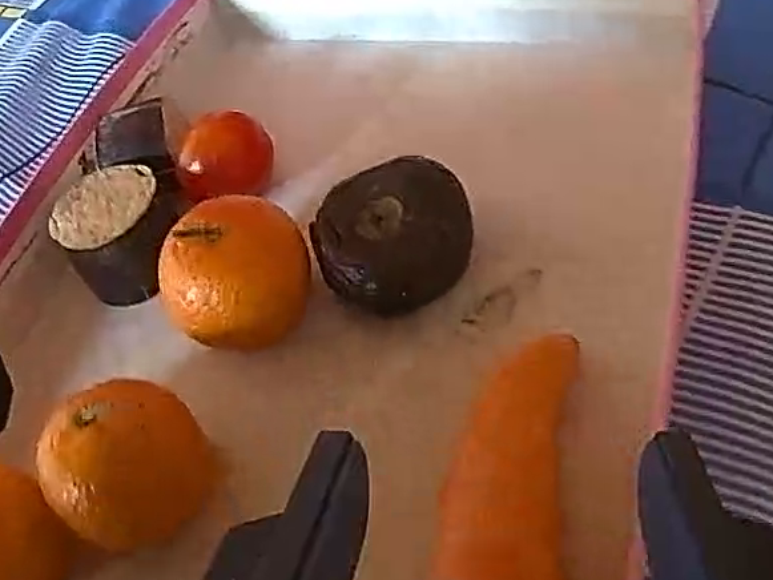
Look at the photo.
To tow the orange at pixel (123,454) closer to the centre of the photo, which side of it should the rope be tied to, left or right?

right

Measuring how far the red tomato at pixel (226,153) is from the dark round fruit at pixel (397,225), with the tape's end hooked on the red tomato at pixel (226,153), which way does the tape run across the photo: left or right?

right

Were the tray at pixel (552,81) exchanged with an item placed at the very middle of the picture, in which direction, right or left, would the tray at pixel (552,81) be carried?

left

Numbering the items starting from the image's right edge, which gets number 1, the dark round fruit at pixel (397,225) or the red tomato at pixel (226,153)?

the dark round fruit

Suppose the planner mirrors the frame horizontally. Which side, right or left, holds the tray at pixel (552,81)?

left

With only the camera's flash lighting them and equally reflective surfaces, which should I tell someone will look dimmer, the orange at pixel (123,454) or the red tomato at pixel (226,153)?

the red tomato

